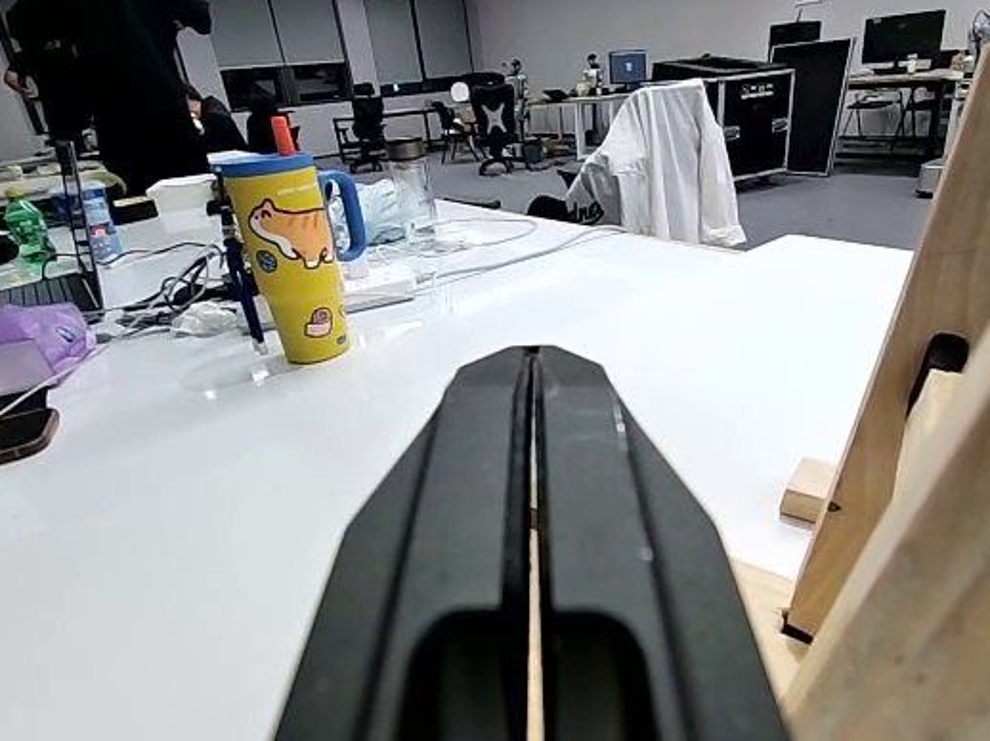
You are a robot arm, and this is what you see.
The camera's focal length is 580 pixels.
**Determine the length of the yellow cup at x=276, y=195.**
20.6 centimeters.

